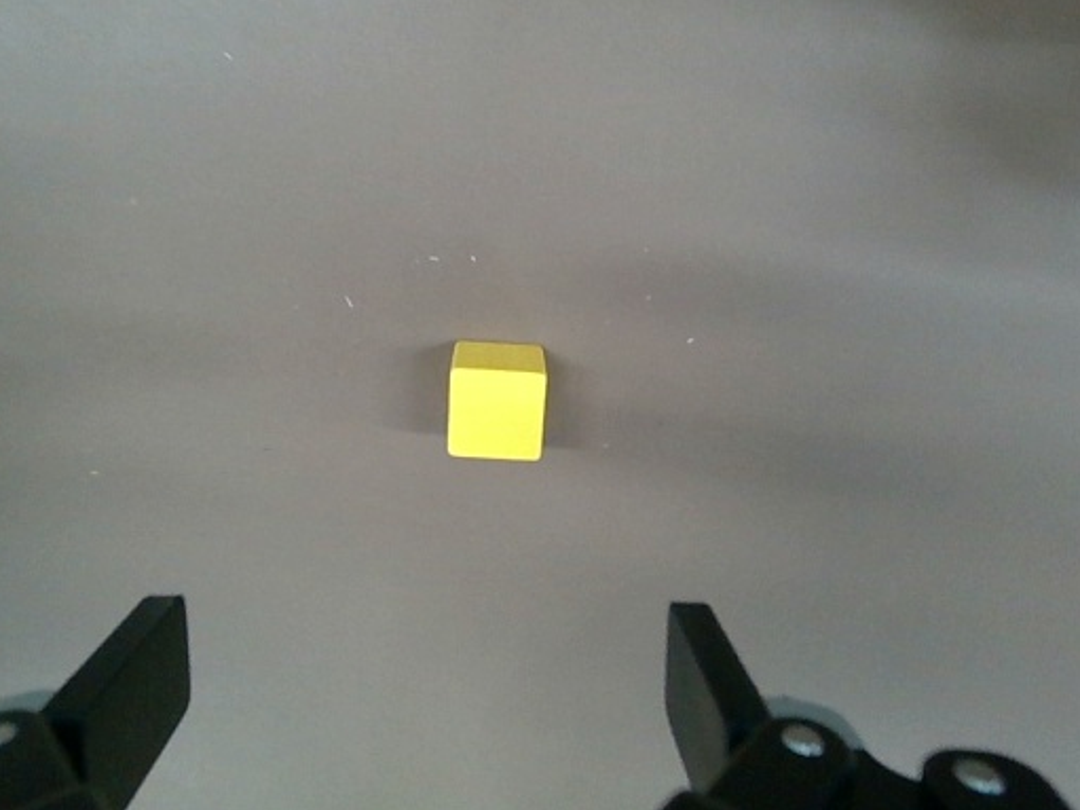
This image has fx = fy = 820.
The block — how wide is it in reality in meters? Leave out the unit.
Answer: 0.051
